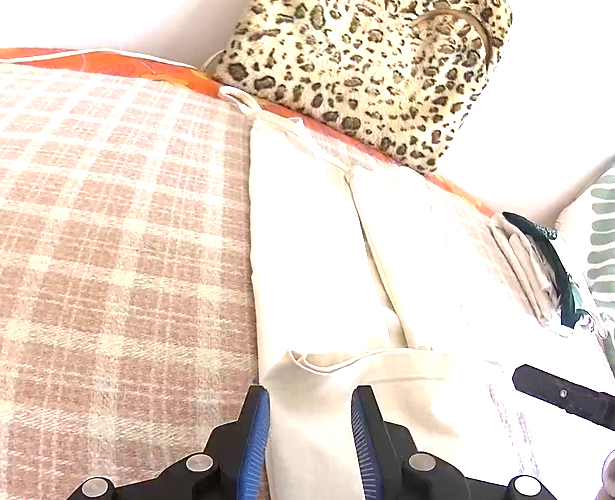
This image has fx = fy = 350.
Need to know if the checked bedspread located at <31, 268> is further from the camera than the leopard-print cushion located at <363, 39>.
No

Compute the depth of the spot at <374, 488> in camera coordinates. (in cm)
6.5

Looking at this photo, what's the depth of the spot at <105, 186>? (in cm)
20.2

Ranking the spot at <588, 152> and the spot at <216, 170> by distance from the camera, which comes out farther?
spot at <588, 152>

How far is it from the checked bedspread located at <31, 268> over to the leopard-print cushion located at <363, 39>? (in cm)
45.2

